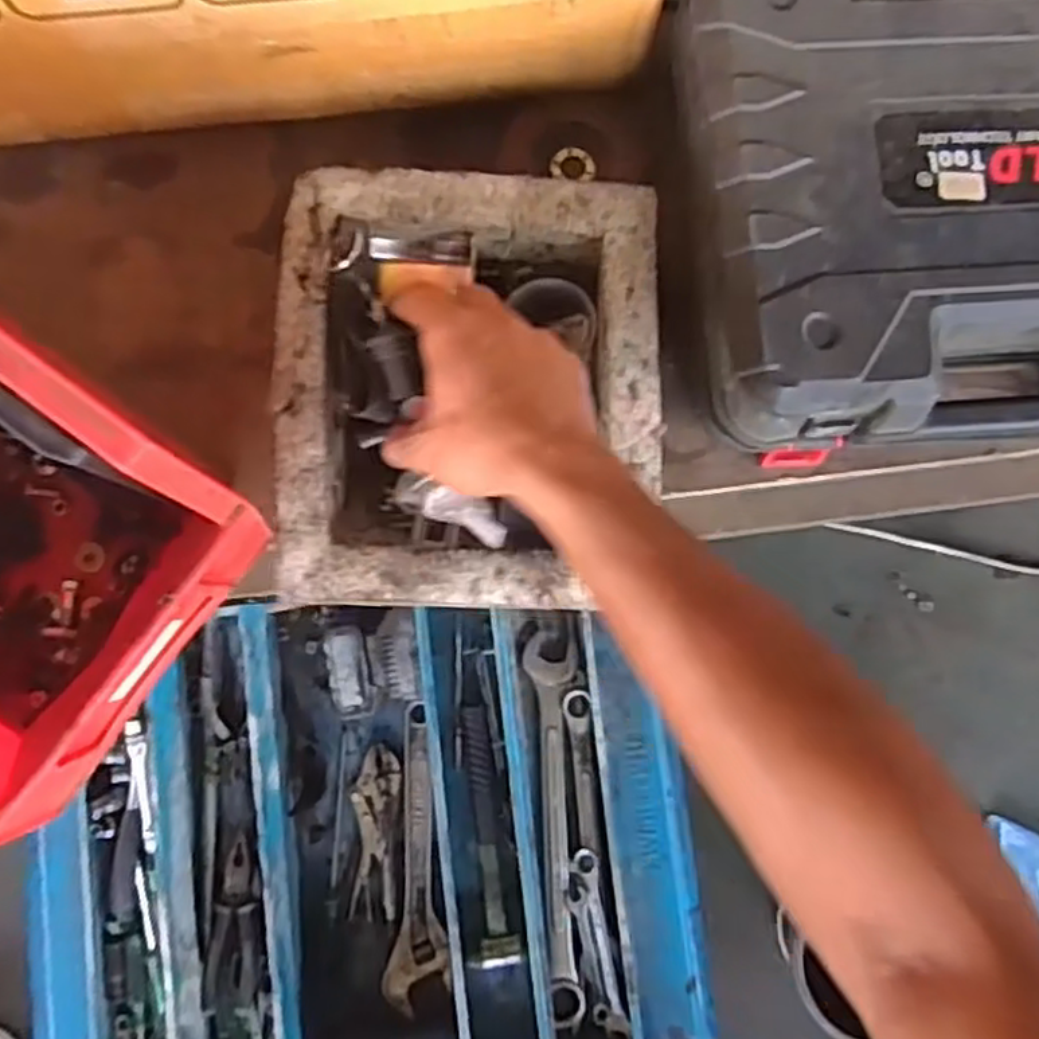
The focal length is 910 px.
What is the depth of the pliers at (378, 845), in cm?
110.7
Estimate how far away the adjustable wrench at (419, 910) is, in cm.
109.9
